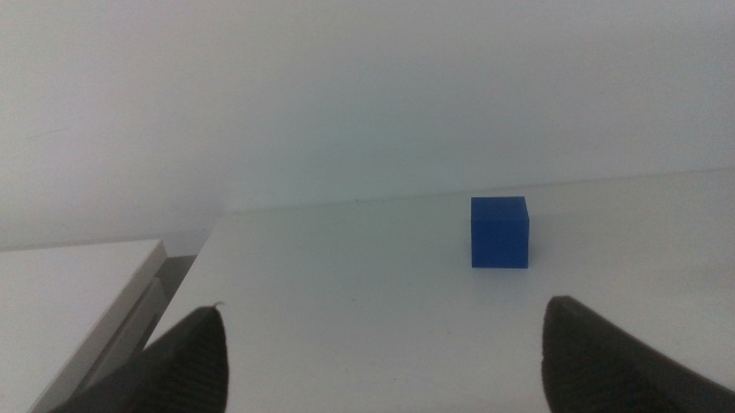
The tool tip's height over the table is 7.6 inches.
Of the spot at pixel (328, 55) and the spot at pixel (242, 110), the spot at pixel (328, 55) is higher.
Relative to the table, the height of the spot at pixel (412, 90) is 5.3 inches.
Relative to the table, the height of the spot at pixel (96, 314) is 0.0 inches.
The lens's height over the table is 10.6 inches.
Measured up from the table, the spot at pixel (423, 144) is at 2.6 inches.
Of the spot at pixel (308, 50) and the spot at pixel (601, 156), the spot at pixel (601, 156) is lower.
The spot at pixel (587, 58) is 5.8 inches above the table.
